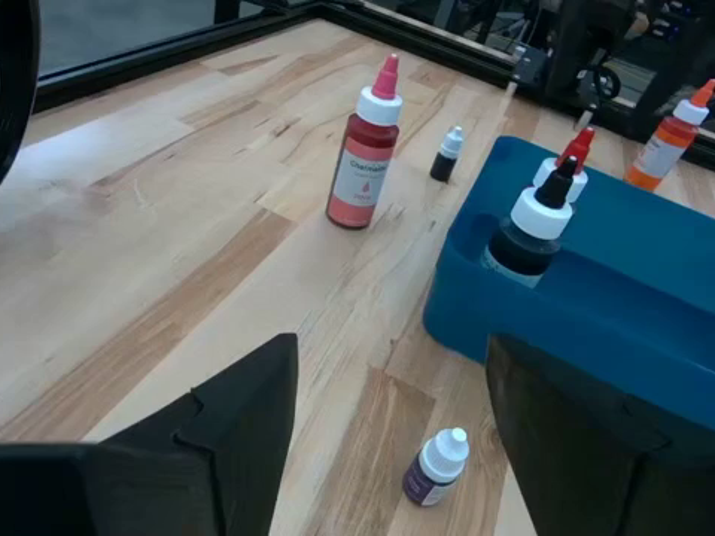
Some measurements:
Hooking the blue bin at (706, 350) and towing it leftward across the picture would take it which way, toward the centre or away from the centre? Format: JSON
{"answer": "toward the centre"}
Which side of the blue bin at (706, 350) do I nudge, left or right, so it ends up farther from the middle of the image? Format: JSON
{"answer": "left"}
